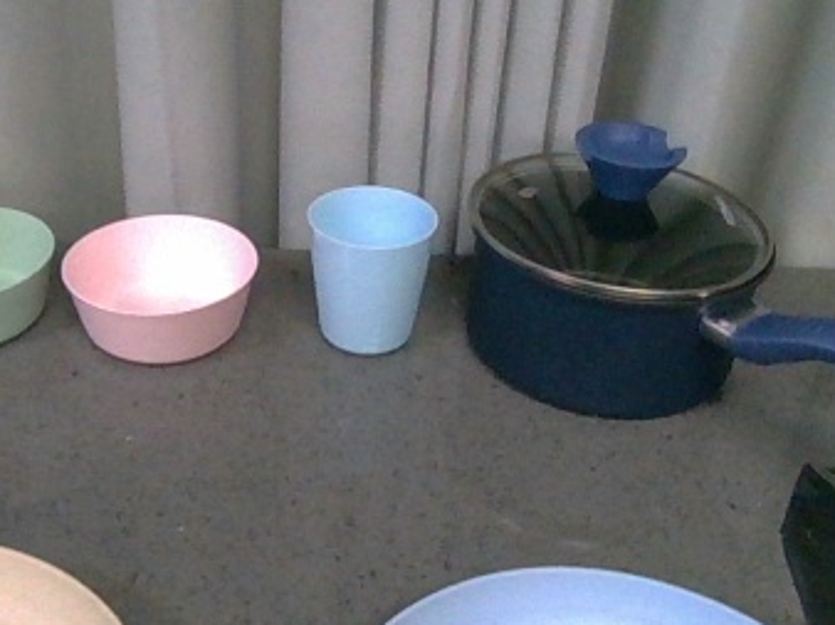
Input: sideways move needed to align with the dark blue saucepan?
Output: 164 millimetres to the right
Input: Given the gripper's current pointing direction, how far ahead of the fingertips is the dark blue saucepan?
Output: 371 millimetres
